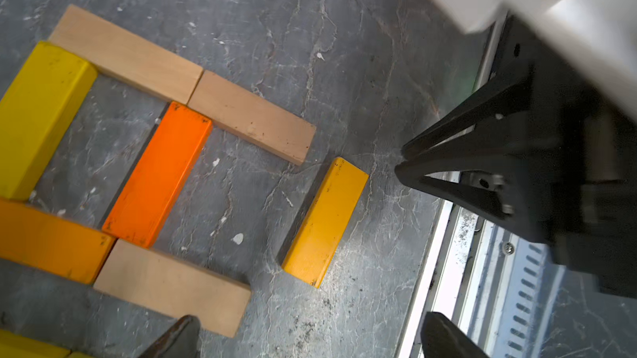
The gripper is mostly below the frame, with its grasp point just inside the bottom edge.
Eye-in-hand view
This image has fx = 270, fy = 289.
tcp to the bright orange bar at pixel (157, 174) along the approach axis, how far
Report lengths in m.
0.095
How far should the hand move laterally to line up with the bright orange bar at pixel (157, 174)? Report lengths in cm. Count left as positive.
10.1
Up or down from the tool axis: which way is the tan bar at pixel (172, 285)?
down
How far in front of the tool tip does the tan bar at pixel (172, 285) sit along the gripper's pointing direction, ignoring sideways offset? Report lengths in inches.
2.4
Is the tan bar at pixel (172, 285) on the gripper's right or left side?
left
